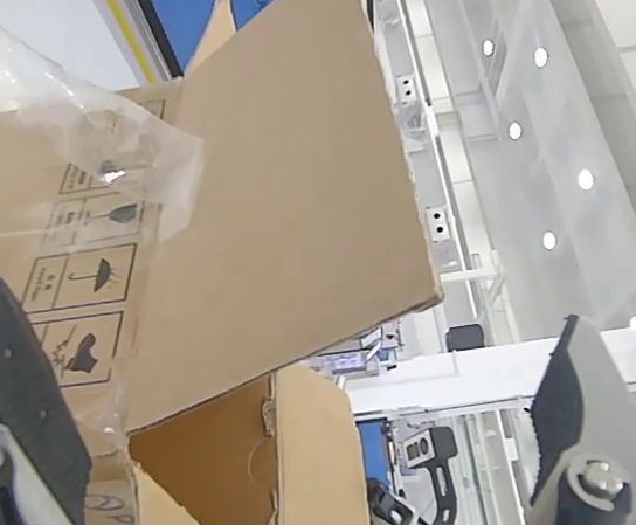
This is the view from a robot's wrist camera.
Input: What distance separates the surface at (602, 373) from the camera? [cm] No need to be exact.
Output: 10
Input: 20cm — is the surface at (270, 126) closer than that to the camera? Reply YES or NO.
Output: NO.
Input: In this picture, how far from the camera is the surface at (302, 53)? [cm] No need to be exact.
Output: 26
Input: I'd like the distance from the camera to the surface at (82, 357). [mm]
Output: 212
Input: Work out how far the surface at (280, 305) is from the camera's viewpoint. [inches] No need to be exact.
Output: 7
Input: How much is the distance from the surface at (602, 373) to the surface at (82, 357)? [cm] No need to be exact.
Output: 18
